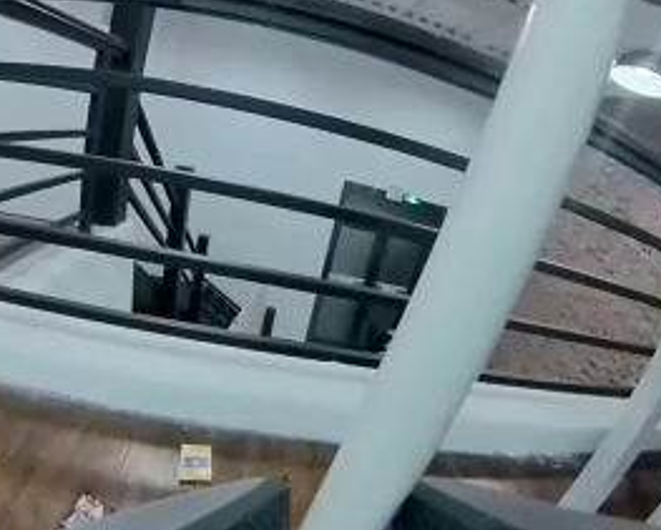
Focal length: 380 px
[request] What depth would a depth sensor at the camera report for the white ledge seen at (79, 350), in feet? Just the number.
[reply] 2.8
[request] How far away does the point at (368, 114) sit from the point where this was shot, in feet? Just the number.
[reply] 19.0
[request] From the camera's point of view, which is nearer: the point at (312, 455) or the point at (408, 254)?
[reply] point at (312, 455)
[request] Which has the larger depth value, the point at (408, 257) or the point at (639, 76)?
[reply] point at (408, 257)
